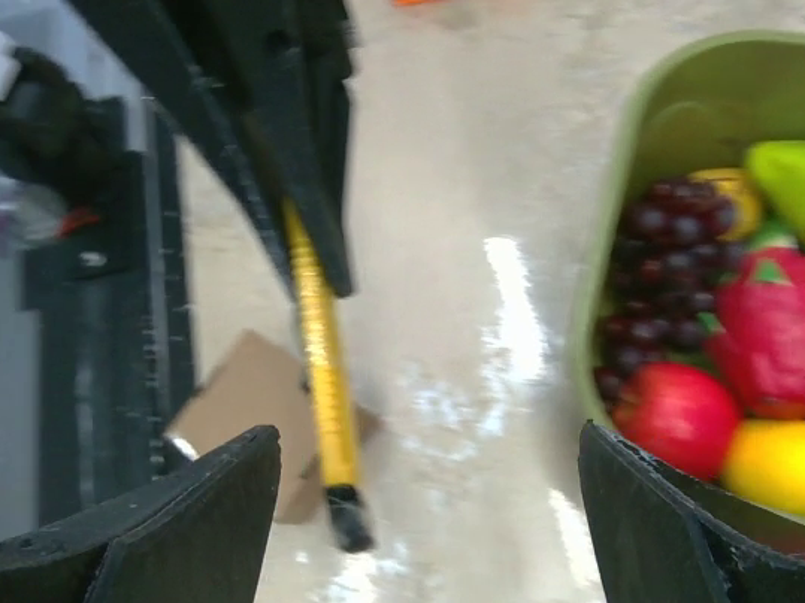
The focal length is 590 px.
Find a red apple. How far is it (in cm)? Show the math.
Position in the image: (675, 411)
Endpoints: (625, 387), (729, 439)
Apparent size = sqrt((729 - 625)^2 + (439 - 387)^2) = 116 px
Actual size: about 7.0 cm
Depth = focal length * actual size / apparent size = 590 * 7.0 / 116 = 35.6 cm
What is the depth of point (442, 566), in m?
0.443
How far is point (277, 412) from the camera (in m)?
0.428
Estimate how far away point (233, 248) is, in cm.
54.4
